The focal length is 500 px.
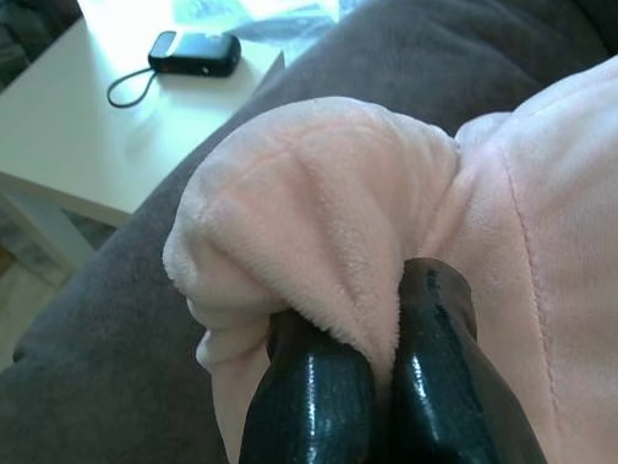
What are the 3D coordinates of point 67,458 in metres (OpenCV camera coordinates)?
(-0.103, 0.097, 0.209)

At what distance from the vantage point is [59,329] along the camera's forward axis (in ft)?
0.819

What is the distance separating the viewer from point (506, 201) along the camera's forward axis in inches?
3.99

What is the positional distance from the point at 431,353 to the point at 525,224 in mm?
52

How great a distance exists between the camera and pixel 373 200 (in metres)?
0.078

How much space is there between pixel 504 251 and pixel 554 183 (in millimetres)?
19

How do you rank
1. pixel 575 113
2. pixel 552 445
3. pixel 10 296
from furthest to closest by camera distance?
pixel 10 296, pixel 575 113, pixel 552 445

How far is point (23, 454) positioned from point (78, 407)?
0.110ft

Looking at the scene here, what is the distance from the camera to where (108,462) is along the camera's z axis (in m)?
0.204

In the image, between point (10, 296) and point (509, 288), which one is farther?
point (10, 296)

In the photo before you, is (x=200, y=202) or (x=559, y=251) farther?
(x=559, y=251)

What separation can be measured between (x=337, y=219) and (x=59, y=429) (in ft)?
0.669

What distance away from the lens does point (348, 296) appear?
65 millimetres

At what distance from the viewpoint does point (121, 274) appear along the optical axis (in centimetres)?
25.7

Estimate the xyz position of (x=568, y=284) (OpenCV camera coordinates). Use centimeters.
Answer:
(5.1, 1.0, 9.4)

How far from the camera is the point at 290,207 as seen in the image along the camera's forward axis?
7.0 cm

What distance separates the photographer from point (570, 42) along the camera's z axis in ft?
1.267

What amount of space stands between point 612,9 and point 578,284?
425 mm

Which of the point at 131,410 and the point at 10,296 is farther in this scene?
the point at 10,296

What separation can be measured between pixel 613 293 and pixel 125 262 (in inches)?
9.10

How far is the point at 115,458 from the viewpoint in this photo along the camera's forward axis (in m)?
0.204

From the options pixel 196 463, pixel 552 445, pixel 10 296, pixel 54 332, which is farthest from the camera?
pixel 10 296

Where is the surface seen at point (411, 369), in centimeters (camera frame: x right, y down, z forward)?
(1.2, 1.7, 5.9)
